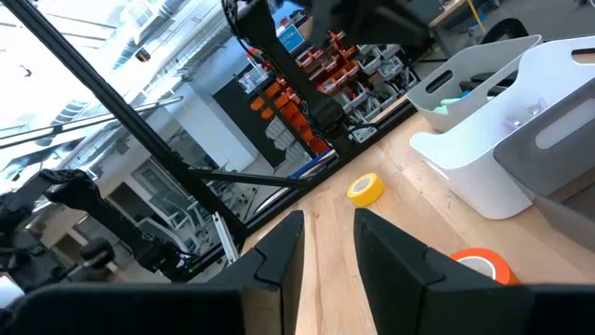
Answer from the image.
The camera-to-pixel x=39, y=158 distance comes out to 4.09 m.
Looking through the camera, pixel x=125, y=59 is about 3.93 m away.
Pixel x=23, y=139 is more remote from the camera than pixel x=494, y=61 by 2.66 m.
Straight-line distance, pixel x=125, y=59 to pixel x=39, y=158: 1.83 m.
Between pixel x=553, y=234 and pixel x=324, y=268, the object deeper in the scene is pixel x=324, y=268.
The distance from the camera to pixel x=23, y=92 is 3.29 m.
